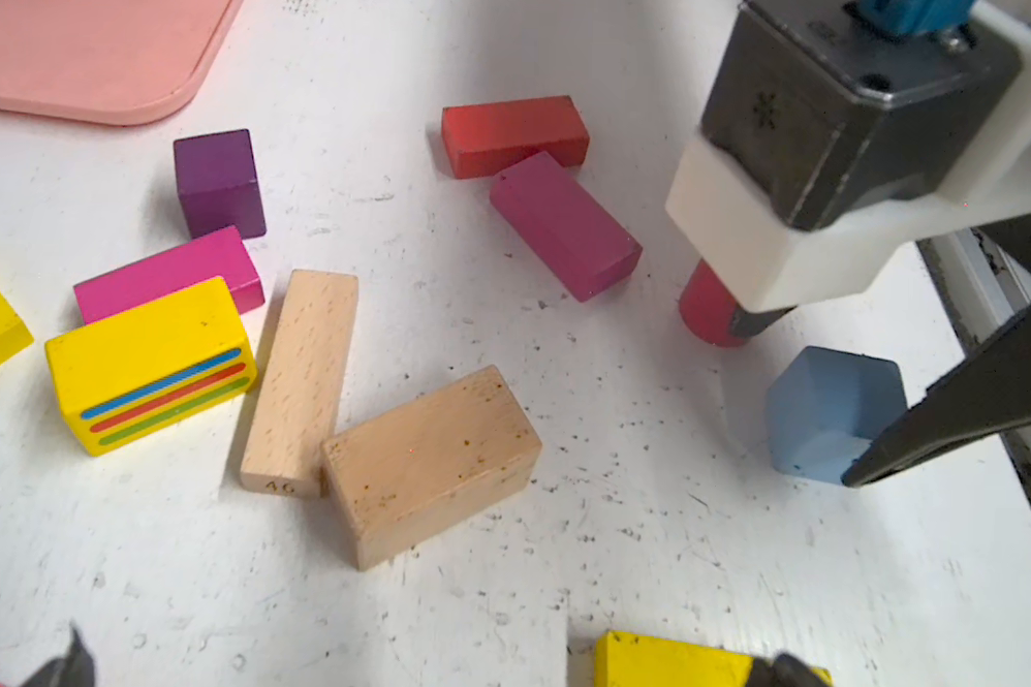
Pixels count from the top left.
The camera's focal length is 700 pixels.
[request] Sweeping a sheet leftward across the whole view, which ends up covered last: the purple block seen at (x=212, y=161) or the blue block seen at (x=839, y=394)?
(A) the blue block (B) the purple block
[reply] B
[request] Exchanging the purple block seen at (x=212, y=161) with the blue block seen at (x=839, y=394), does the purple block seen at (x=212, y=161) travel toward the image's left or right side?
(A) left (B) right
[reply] B
